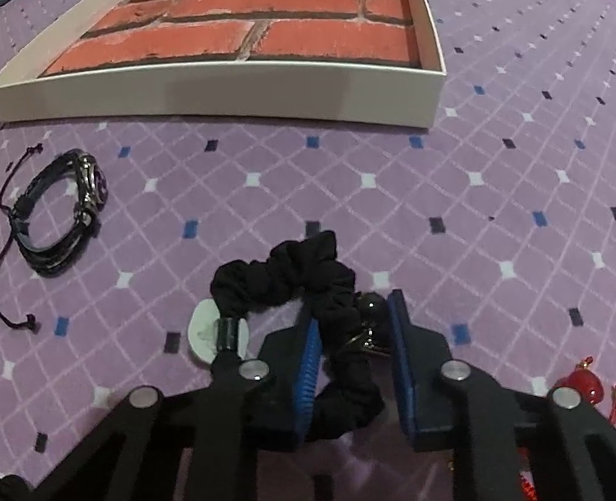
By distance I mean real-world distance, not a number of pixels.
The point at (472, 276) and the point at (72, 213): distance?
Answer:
19.1 centimeters
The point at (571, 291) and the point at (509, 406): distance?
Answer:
9.3 centimeters
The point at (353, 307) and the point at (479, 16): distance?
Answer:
31.0 centimeters
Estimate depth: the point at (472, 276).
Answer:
13.5 centimeters
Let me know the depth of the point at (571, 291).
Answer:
12.7 centimeters
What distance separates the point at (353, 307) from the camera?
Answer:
11.6 centimeters
